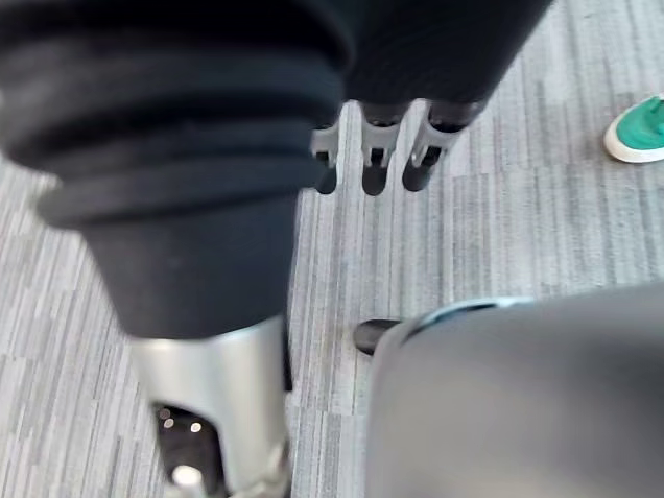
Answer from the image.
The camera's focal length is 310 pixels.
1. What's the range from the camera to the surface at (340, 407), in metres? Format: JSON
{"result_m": 0.560}
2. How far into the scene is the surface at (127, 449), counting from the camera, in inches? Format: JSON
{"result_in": 28.2}
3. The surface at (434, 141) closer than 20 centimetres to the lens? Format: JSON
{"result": true}
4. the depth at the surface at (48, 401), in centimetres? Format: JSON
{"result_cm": 87.8}
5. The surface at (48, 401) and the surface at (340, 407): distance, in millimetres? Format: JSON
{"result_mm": 929}
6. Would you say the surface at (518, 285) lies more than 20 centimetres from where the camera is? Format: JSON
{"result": true}
